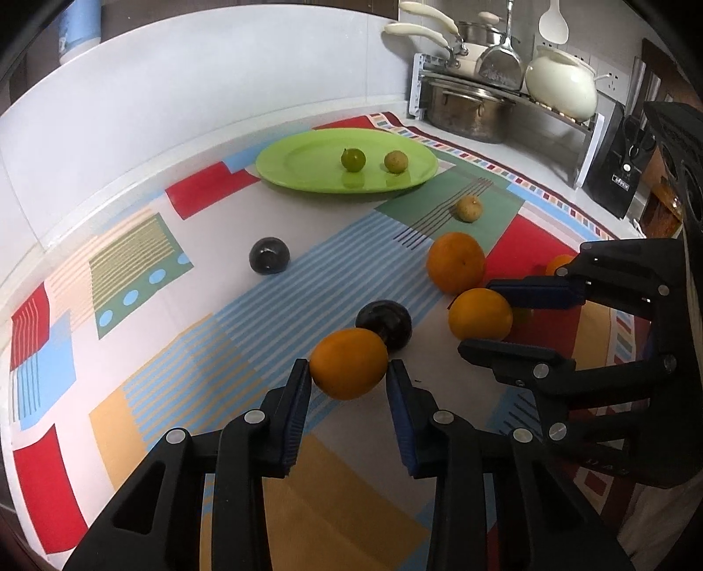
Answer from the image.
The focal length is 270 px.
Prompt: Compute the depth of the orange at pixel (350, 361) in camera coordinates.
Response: Somewhere near 10.8cm.

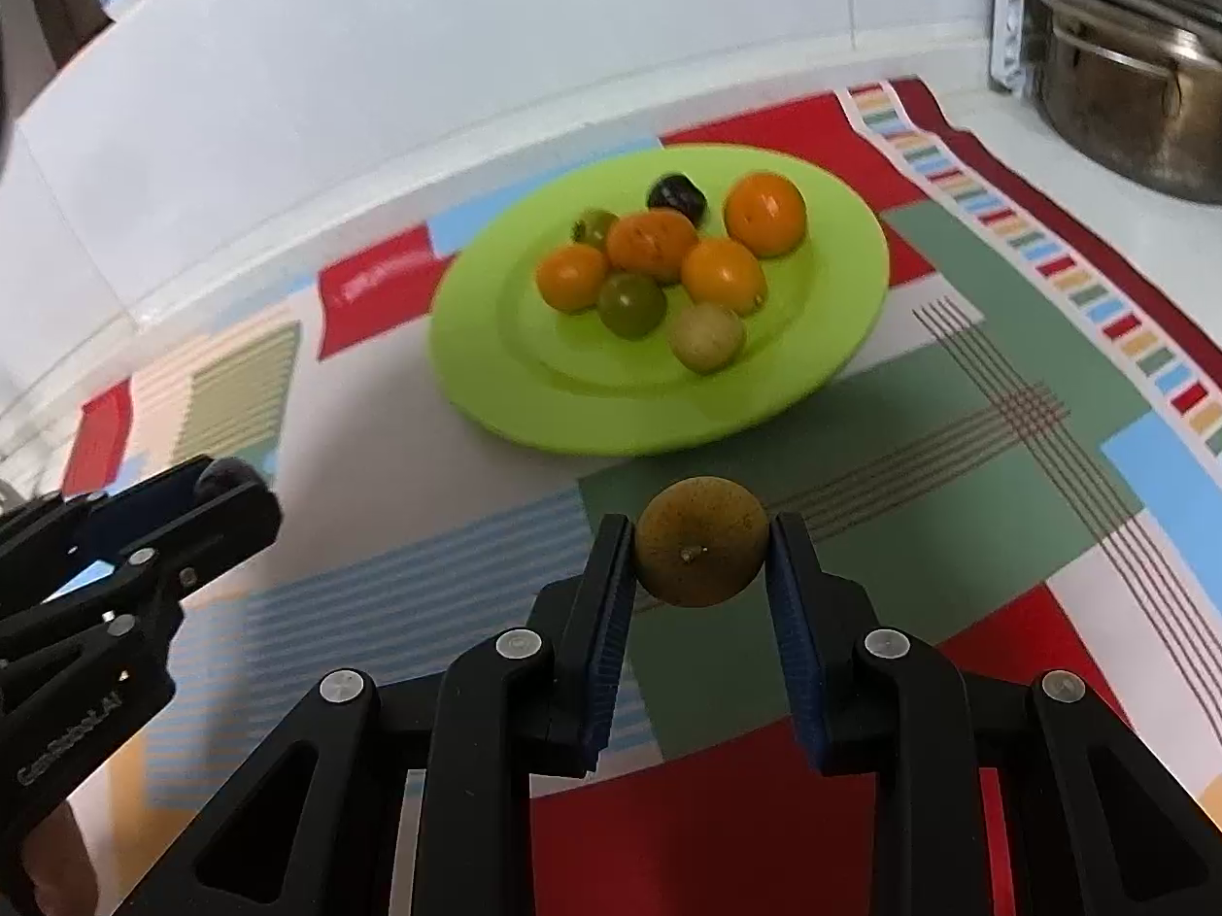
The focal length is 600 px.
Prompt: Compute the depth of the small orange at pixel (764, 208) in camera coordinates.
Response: Somewhere near 26.5cm.

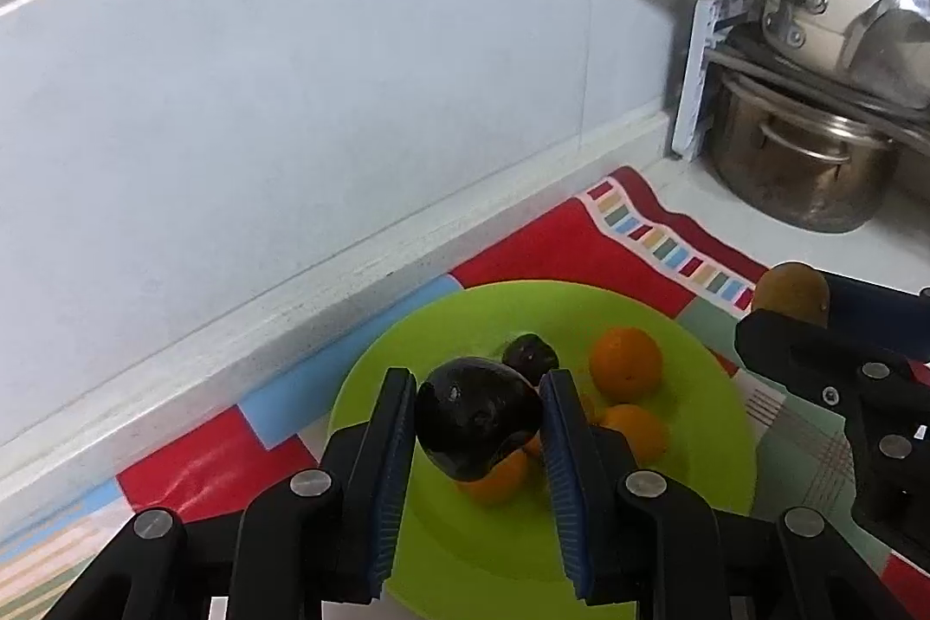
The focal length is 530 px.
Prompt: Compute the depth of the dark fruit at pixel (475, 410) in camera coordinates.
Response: Somewhere near 10.8cm.

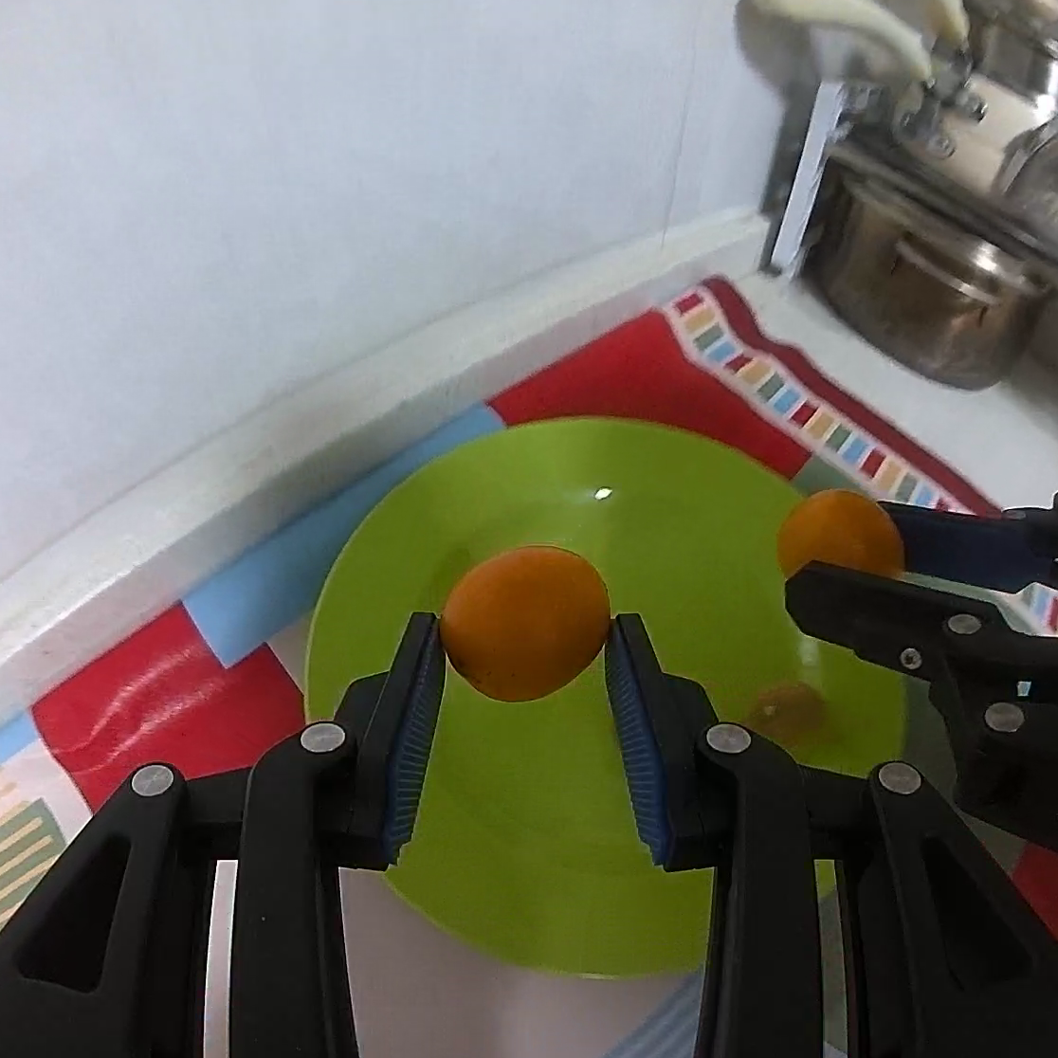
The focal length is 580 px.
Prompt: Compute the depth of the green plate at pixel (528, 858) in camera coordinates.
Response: Somewhere near 15.2cm.

